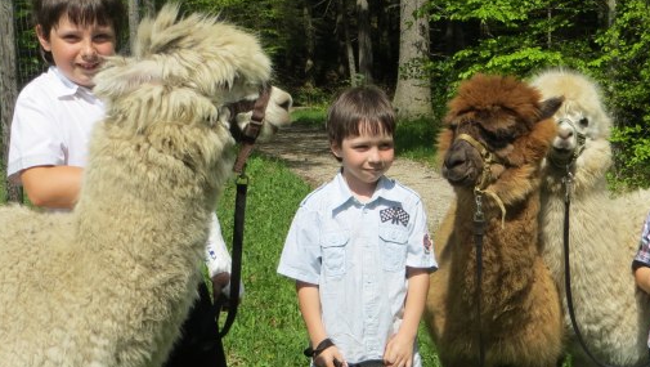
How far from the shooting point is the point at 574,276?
11.7 ft

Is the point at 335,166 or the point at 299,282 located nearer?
the point at 299,282

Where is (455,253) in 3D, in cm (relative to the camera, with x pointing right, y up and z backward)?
(58, -31, -339)

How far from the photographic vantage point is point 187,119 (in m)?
2.23

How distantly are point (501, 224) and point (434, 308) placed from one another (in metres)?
0.70

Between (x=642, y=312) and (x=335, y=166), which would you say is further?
(x=335, y=166)

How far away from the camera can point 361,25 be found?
27187mm

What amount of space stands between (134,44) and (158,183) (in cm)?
46

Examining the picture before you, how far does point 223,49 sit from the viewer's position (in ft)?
7.50

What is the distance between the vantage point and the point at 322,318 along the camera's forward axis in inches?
108

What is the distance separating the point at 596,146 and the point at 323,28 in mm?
30180

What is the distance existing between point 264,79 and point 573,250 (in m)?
1.89

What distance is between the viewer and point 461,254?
3.28 m

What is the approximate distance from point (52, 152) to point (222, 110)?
640 millimetres

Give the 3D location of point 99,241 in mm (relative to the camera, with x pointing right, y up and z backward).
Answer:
(-673, -174, -2319)

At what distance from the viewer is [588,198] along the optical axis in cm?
360

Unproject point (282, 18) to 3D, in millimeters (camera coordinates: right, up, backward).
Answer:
(-1419, 5521, -26083)

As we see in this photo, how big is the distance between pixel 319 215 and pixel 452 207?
4.96 ft

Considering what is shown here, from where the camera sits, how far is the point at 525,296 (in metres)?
3.31

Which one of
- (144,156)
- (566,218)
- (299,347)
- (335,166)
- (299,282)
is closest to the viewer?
(144,156)

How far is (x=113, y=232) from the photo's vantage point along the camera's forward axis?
2305 mm

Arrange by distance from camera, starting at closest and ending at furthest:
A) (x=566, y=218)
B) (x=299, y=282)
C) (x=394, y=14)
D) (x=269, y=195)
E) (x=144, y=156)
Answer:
1. (x=144, y=156)
2. (x=299, y=282)
3. (x=566, y=218)
4. (x=269, y=195)
5. (x=394, y=14)
